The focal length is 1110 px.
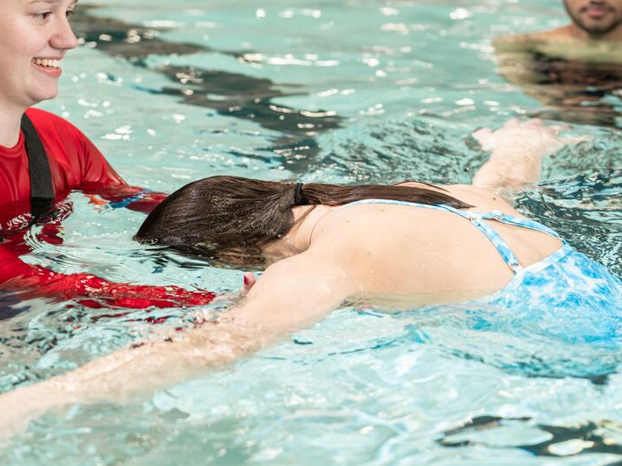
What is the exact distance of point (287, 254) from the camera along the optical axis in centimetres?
286

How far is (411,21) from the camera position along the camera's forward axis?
7.24m

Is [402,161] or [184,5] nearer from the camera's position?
[402,161]

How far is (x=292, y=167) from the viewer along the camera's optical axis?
4.40m

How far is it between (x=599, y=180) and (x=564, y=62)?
1802 millimetres

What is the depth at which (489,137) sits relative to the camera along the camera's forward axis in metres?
4.33

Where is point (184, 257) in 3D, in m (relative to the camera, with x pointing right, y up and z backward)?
(-0.36, -0.07, -3.11)

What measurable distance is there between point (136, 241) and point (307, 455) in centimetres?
116

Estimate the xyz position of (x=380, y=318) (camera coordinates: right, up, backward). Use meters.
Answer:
(0.17, -0.21, -2.74)

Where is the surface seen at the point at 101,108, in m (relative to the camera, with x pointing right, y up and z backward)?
(-0.99, 0.59, -5.21)

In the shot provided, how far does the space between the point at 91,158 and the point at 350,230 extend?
139cm

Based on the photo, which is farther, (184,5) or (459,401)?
(184,5)

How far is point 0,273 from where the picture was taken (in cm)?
276

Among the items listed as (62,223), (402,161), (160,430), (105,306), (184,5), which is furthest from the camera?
(184,5)

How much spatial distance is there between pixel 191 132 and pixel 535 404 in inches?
110

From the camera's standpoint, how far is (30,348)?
262 centimetres

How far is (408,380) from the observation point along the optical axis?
8.32ft

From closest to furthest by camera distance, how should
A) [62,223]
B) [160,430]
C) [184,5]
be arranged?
[160,430]
[62,223]
[184,5]

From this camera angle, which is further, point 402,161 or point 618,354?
point 402,161

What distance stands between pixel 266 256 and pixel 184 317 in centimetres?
32

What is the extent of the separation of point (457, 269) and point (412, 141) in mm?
2089

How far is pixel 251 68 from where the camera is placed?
6.03 metres

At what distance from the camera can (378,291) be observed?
259 centimetres
